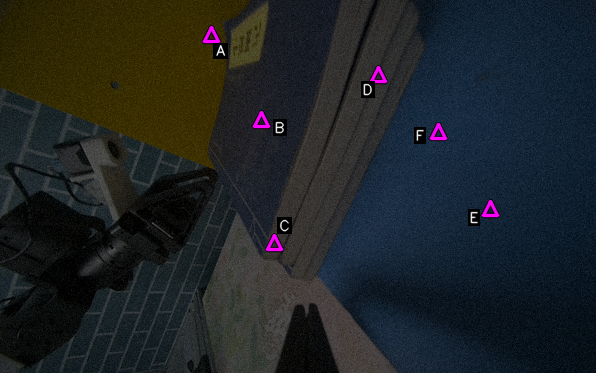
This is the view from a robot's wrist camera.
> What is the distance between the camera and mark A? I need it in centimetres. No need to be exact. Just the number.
21
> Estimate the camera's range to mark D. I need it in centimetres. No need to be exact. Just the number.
9
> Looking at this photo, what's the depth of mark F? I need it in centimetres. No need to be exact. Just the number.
9
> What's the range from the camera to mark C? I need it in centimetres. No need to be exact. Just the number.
10
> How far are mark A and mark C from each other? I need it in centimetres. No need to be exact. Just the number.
21
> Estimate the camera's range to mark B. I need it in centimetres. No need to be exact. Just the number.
12
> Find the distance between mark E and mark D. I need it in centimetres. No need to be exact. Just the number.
6
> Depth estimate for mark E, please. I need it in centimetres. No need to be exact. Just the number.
7
